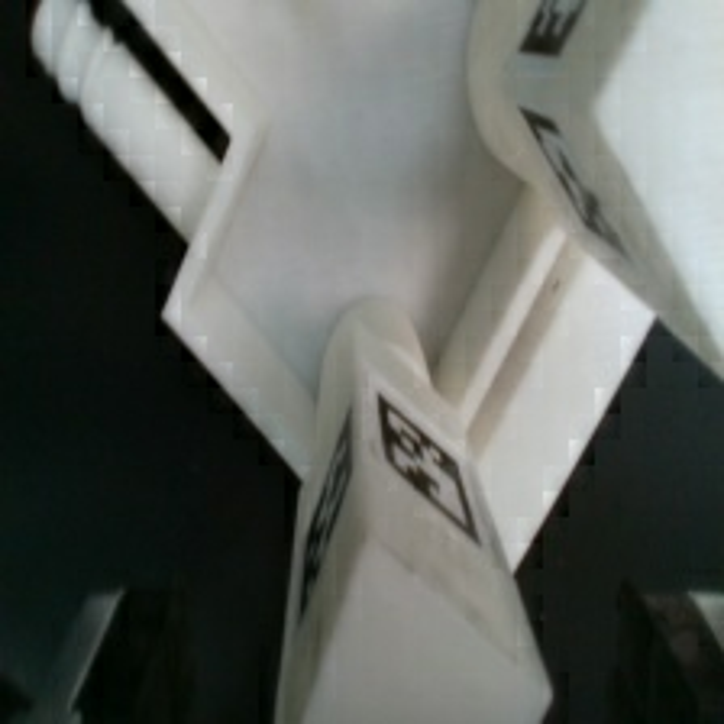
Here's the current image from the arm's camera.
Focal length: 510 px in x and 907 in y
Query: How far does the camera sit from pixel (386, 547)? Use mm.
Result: 70
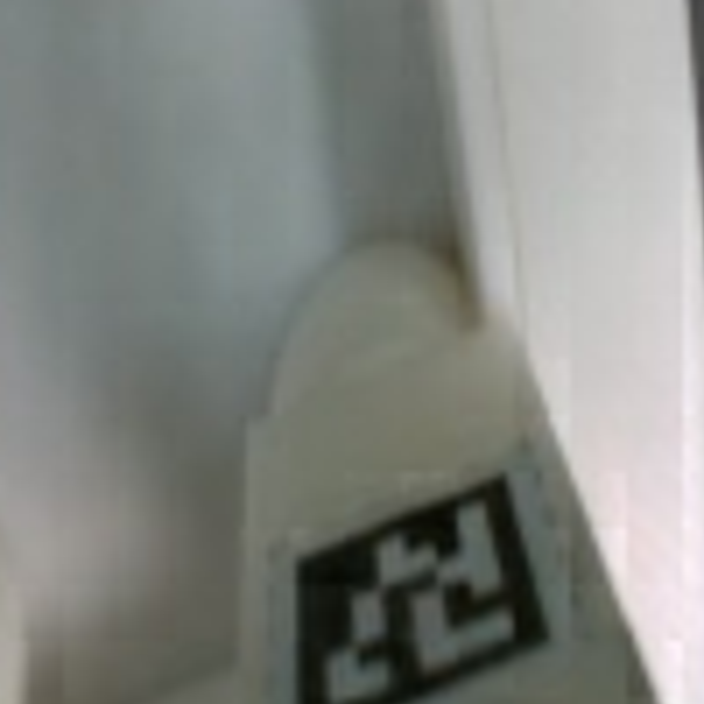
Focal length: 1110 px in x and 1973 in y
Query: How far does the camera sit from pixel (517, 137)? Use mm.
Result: 120
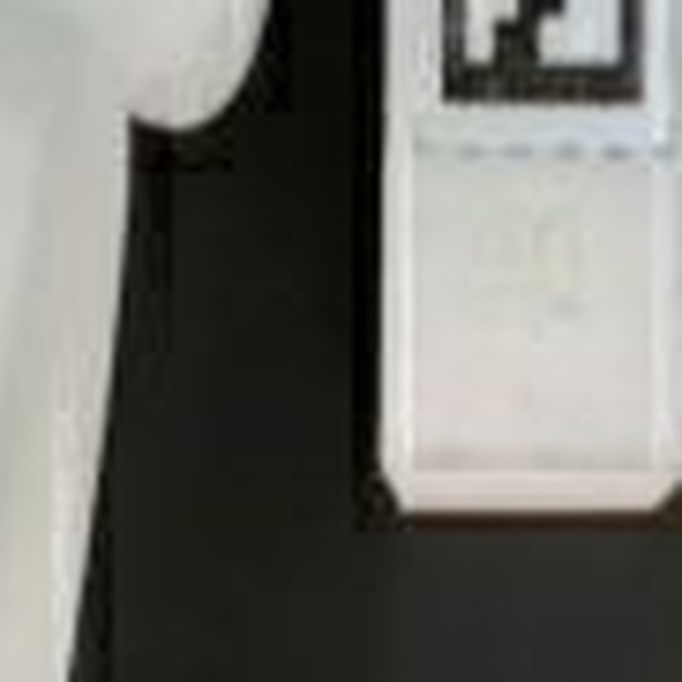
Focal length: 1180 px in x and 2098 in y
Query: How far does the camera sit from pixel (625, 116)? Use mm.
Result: 112
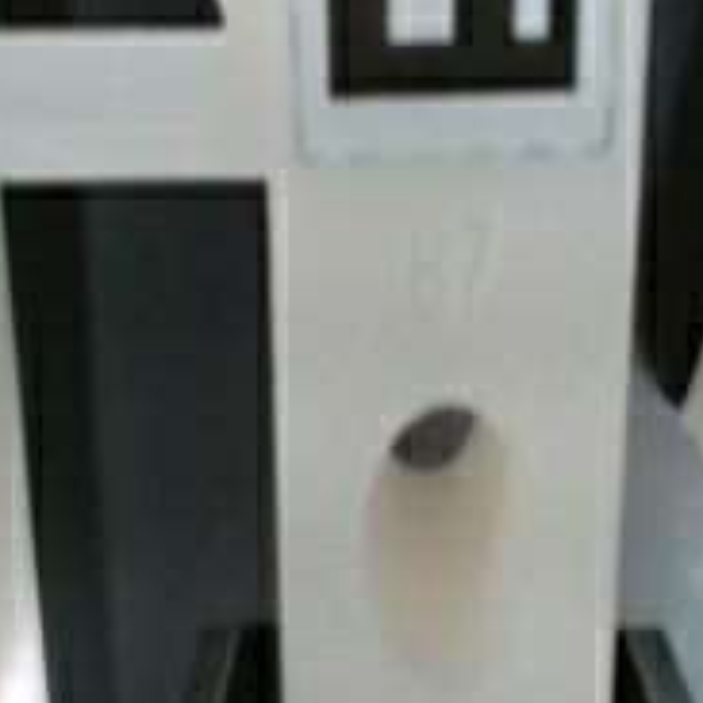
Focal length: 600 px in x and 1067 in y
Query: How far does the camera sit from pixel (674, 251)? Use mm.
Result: 125
